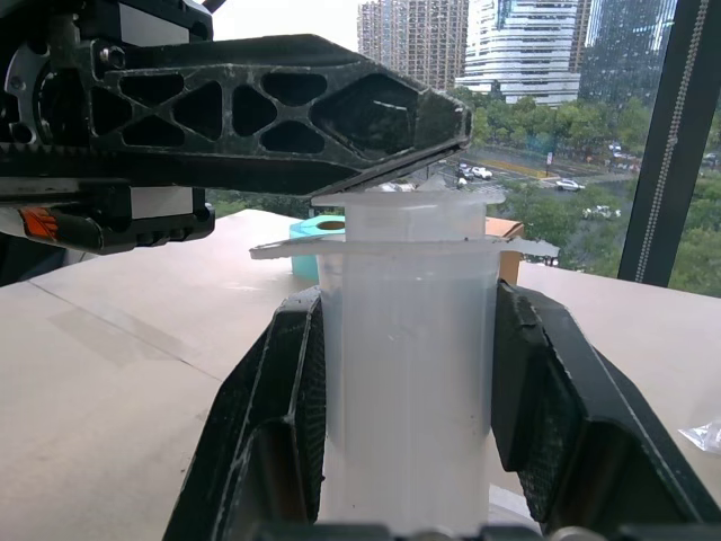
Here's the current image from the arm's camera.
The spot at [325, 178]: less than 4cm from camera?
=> no
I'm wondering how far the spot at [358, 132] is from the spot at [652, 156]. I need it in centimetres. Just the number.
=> 73.9
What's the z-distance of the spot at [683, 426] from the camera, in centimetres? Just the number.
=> 26.2
